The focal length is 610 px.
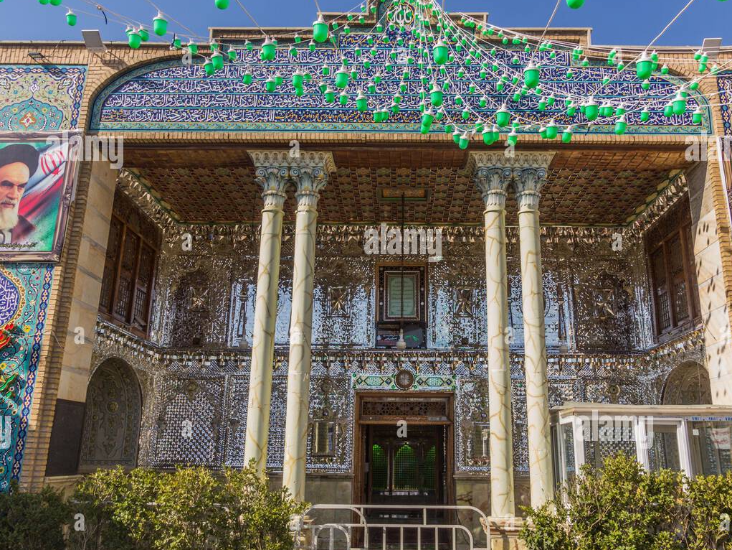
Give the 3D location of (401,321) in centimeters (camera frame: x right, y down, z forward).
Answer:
(77, 101, 1324)

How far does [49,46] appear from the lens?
10.5m

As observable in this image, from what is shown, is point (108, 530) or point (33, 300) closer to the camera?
point (108, 530)

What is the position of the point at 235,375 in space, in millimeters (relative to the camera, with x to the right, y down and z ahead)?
(-2765, 2148, 13158)

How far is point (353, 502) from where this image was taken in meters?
12.1

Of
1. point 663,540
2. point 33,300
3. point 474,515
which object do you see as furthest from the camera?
point 474,515

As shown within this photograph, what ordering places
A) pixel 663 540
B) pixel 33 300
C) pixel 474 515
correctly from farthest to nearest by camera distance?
pixel 474 515 → pixel 33 300 → pixel 663 540

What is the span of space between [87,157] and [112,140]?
48 cm

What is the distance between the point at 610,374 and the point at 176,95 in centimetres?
995

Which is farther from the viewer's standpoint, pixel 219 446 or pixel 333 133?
pixel 219 446

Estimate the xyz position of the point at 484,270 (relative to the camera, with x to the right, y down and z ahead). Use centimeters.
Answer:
(264, -10, 1343)

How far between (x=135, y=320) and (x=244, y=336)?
2213 millimetres

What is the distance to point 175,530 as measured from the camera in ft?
21.9

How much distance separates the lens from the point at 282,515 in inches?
269

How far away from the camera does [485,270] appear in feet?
44.5

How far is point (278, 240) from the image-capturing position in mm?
10045

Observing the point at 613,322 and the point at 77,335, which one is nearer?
the point at 77,335

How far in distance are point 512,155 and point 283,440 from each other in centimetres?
738

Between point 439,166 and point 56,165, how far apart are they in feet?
20.1

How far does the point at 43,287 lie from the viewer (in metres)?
9.37

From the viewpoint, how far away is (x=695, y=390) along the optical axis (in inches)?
442

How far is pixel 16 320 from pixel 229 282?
502 cm

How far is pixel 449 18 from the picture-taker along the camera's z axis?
9.88 m
